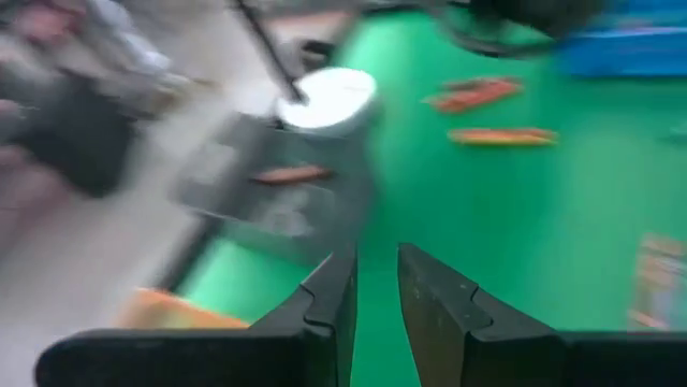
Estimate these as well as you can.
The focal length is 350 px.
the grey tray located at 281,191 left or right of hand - left
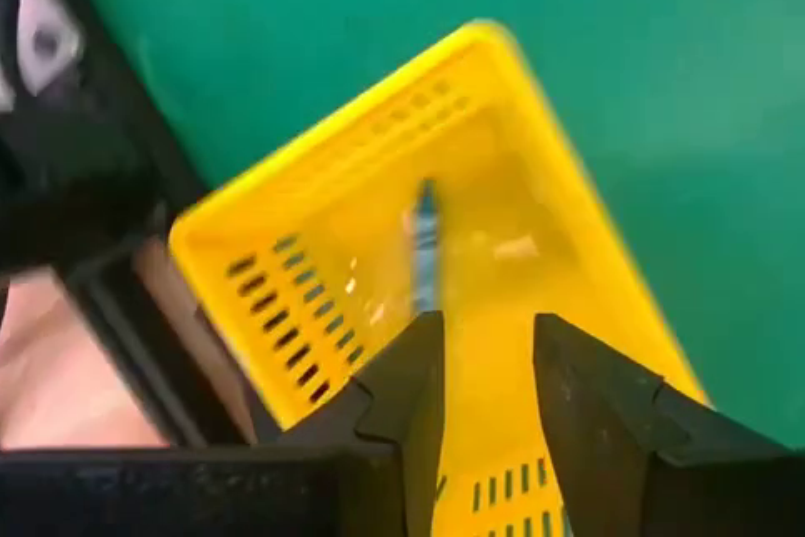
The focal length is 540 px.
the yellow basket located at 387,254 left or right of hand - left
